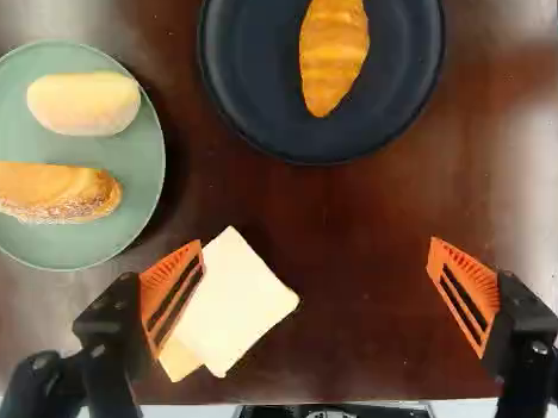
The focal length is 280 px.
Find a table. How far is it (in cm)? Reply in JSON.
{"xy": [400, 214], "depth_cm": 31.5}
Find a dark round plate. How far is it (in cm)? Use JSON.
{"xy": [250, 89], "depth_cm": 31.0}
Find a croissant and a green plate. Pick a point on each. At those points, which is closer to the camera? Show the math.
Croissant: at (335, 42), depth ≈ 25.9 cm
Green plate: at (12, 147), depth ≈ 32.6 cm
Compare the depths: 25.9 < 32.6
Answer: croissant
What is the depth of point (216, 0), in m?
0.295
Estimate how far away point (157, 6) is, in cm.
31.3
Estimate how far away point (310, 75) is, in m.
0.272
